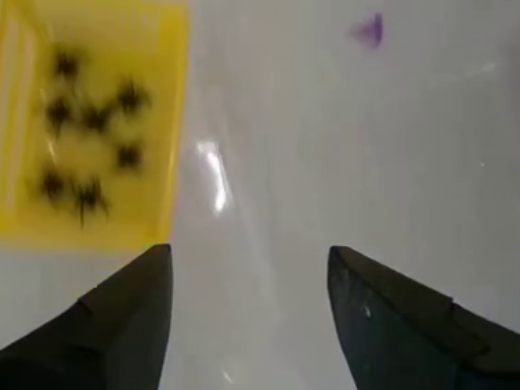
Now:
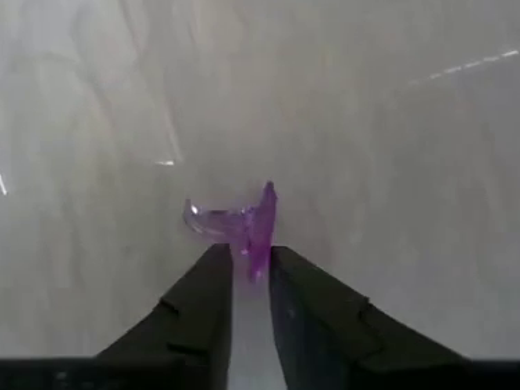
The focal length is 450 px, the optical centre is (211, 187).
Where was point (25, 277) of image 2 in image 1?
[310, 32]
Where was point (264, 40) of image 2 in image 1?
out of view
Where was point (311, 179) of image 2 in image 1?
[395, 14]
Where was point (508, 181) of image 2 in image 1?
[462, 23]
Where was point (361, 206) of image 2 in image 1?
[411, 25]
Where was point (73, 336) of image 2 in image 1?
[323, 51]
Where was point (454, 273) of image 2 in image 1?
[441, 50]
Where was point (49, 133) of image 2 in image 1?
out of view
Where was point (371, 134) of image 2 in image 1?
[415, 2]
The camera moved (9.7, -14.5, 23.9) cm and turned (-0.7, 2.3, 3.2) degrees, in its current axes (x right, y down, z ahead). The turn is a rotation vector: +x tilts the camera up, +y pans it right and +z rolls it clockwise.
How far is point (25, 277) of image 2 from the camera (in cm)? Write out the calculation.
Same point in image 1: (310, 32)
Lens distortion: small
With the camera's turn undone = (310, 32) rotated by (0.7, -2.3, -3.2) degrees = (283, 22)
Shift in x = 283 - 25 = 258 px
Pixels from centre = 283 - 211 = 72 px
Depth = (focal length * move right - pixels from centre * move ahead) / shift = (450 * 9.7 - 72 * 23.9) / 258 = (4365 - 1720.8) / 258 = 2644.2 / 258 = 10.2 cm
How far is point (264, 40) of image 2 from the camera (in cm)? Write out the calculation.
Same point in image 1: out of view, so can't triangulate
Estimated depth: about 11.3 cm
